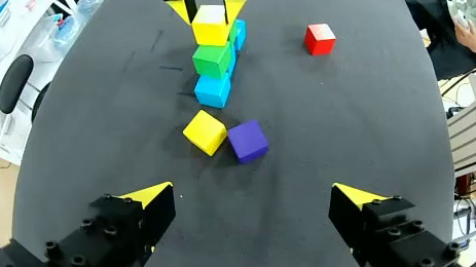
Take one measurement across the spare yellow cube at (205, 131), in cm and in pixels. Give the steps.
Physical span ≈ 3.3 cm
Opposite edges: (195, 146), (216, 119)
Span in the image = √((216 − 195)² + (146 − 119)²) = 34 px
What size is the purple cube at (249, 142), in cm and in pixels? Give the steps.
Physical span ≈ 3.5 cm
Opposite edges: (240, 124), (256, 157)
Span in the image = √((256 − 240)² + (157 − 124)²) = 37 px
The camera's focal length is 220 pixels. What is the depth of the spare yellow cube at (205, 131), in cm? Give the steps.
Distance from the camera = focal length × physical span ÷ span in the image = 220 × 3.3 ÷ 34 = 21.4 cm
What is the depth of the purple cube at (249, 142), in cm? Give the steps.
Distance from the camera = focal length × physical span ÷ span in the image = 220 × 3.5 ÷ 37 = 20.8 cm
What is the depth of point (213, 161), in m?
0.22
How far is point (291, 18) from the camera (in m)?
0.32
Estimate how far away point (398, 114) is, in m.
0.24
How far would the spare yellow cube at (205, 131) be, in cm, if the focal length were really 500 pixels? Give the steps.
Distance from the camera = focal length × physical span ÷ span in the image = 500 × 3.3 ÷ 34 = 48.5 cm
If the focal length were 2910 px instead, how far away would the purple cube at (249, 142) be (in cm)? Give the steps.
Distance from the camera = focal length × physical span ÷ span in the image = 2910 × 3.5 ÷ 37 = 275.3 cm
